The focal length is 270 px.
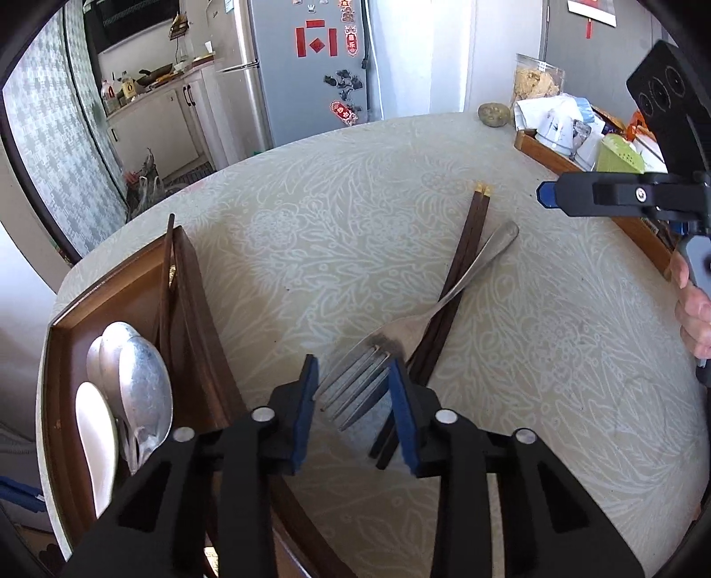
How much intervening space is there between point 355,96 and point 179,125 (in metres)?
1.408

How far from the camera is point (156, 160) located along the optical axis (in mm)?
1345

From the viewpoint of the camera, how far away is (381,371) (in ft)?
0.419

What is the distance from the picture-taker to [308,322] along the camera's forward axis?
0.153m

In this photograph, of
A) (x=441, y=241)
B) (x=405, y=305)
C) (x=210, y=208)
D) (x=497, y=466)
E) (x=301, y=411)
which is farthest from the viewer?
(x=210, y=208)

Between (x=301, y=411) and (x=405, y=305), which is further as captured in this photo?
(x=405, y=305)

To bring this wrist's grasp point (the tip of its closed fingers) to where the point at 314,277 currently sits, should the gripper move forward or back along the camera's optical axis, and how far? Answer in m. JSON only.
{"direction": "forward", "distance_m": 0.042}

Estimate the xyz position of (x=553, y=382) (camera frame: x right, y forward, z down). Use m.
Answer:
(0.113, 0.118, 0.050)

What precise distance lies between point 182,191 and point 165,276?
193mm

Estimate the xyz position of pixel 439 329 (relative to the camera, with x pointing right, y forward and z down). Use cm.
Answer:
(4.6, 14.1, 1.9)

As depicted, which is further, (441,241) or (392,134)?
(392,134)

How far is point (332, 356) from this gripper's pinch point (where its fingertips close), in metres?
0.014

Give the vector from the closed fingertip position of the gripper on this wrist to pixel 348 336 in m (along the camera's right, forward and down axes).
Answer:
(-0.003, 0.015, -0.012)

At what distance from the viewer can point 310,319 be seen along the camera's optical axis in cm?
15.3

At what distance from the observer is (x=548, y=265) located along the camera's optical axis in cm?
16.8

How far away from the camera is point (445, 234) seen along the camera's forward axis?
0.190 m

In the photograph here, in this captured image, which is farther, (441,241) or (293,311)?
(441,241)

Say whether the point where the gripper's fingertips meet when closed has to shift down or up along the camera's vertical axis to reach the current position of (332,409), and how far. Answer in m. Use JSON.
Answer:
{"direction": "down", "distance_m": 0.020}

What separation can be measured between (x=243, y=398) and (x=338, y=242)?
0.394ft

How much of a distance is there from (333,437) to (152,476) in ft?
0.277

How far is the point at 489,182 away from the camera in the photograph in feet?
0.774

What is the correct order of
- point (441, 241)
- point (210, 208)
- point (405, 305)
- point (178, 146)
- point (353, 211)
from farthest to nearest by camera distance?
1. point (178, 146)
2. point (210, 208)
3. point (353, 211)
4. point (441, 241)
5. point (405, 305)

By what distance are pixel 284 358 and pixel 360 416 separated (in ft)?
0.166

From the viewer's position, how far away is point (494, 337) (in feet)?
0.455

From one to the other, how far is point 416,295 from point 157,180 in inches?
64.81

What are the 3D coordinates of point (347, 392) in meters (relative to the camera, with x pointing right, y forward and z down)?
(-0.003, 0.125, 0.047)

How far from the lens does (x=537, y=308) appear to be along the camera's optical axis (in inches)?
5.79
